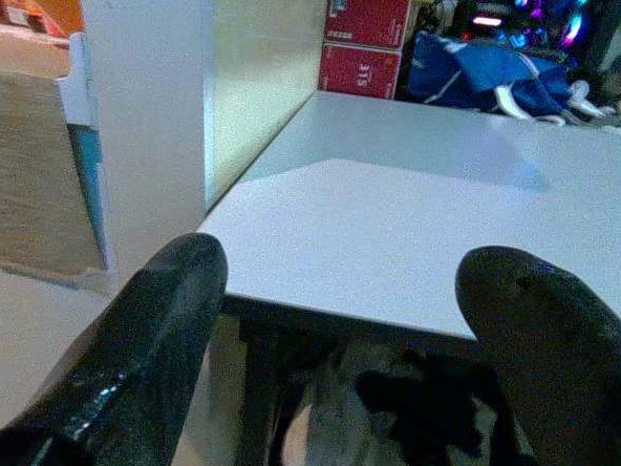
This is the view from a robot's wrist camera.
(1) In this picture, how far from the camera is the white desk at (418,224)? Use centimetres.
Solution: 33.9 cm.
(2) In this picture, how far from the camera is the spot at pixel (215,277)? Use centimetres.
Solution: 9.5 cm.
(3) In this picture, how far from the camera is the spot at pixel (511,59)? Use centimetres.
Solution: 84.7 cm.
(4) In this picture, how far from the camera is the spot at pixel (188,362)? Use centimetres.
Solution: 7.6 cm.
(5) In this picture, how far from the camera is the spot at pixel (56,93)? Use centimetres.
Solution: 31.9 cm.
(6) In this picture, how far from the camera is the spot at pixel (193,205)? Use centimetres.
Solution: 34.1 cm.
